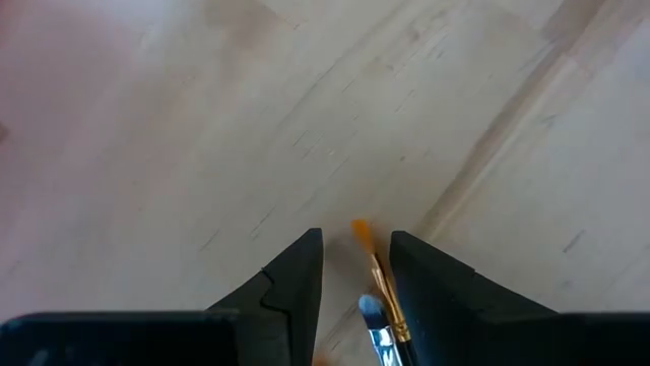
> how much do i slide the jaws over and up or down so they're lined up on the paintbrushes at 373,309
Right: 0.5 cm; down: 1.9 cm
